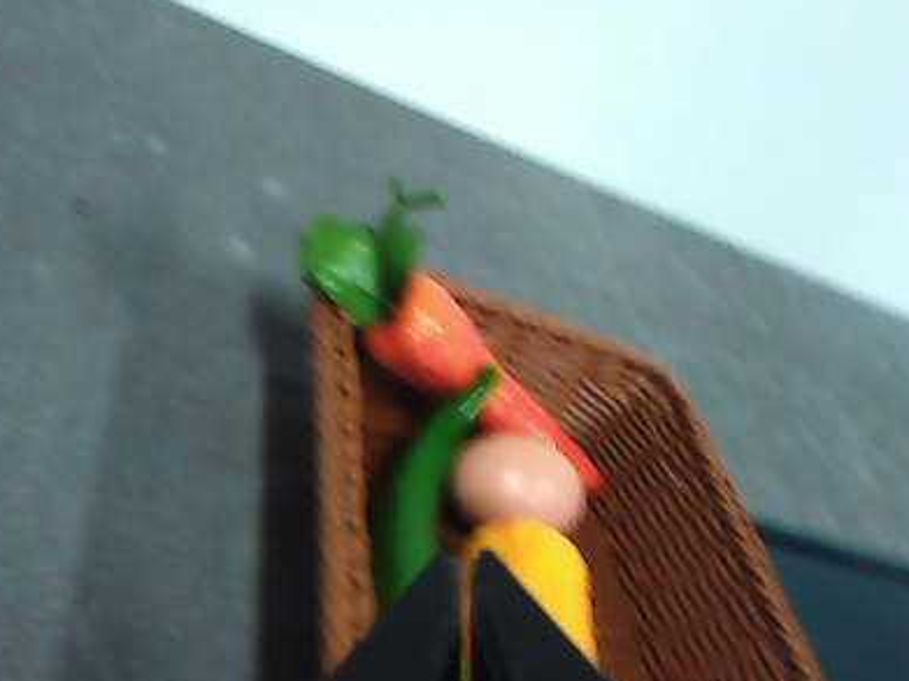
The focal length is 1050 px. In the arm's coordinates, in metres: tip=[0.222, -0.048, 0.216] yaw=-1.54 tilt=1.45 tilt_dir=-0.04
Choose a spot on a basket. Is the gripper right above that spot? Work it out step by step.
Basket: pixel (680, 558)
Where the gripper would land: below the image
Gap right in the image ≈ 0.182 m
Gap up in the image ≈ 0.255 m
Image right, in the arm's axes = (cos(yaw), sin(yaw)) = (cos(-1.54), sin(-1.54)) = (0.031, -1.000)
Image up, in the arm's axes = (-sin(yaw), cos(yaw)) = (1.000, 0.031)
Move = gap right * image right + gap up * image up = 0.182 * (0.031, -1.000) + 0.255 * (1.000, 0.031) = (0.261, -0.174) m
Goal = tip + move = (0.222, -0.048) + (0.261, -0.174) = (0.483, -0.222) m
Distance to move = sqrt(0.261^2 + (-0.174)^2) = 0.314 m
Lined up (within 0.02 m)? 0.314 >= 0.02, so no
